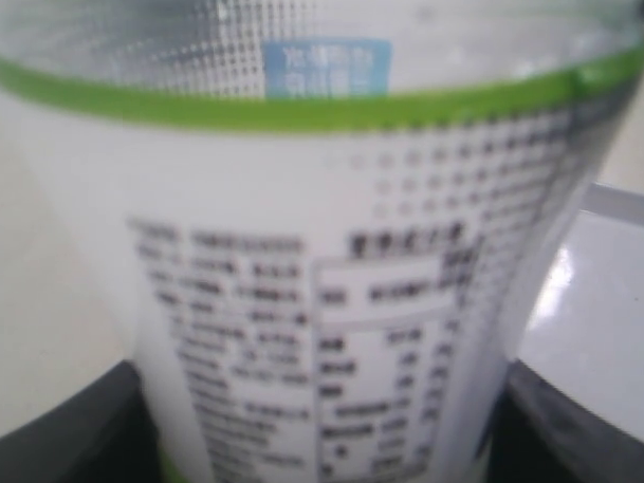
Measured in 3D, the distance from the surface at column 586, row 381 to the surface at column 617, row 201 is twelve centimetres.
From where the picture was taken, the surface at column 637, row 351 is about nineteen centimetres away.
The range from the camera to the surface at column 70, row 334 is twenty-two centimetres.
